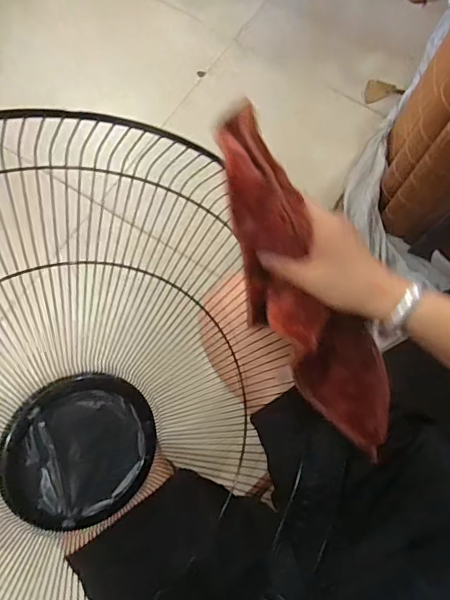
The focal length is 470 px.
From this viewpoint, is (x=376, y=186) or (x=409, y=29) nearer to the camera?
(x=376, y=186)

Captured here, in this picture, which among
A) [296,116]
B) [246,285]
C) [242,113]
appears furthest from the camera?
[296,116]

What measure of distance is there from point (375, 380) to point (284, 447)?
11.8 cm

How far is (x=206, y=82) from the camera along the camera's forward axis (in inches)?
46.47

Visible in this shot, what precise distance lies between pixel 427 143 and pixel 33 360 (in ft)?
2.537

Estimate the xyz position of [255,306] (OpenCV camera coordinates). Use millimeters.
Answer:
(28, 6, 431)

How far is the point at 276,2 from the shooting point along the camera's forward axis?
1.279 metres

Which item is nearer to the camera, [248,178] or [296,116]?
[248,178]

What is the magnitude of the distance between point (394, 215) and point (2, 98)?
99.6 centimetres

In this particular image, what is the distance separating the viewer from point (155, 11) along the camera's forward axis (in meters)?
1.239

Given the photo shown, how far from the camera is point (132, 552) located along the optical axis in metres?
0.478

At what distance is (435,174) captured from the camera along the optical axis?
81.8 centimetres

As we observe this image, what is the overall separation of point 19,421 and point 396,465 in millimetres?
359

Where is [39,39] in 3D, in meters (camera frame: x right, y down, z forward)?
(-0.491, -0.691, 1.242)

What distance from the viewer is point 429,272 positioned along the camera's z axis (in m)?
1.005

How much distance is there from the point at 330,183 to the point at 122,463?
89.6 centimetres

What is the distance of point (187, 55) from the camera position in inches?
47.55

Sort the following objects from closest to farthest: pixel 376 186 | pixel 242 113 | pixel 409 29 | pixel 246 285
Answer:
1. pixel 242 113
2. pixel 246 285
3. pixel 376 186
4. pixel 409 29

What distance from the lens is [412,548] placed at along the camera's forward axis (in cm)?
42.2

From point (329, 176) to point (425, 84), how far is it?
0.274 meters

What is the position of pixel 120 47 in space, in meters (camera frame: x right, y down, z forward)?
(-0.277, -0.667, 1.236)

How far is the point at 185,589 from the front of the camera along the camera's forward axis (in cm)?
45.7

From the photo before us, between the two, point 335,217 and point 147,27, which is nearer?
point 335,217
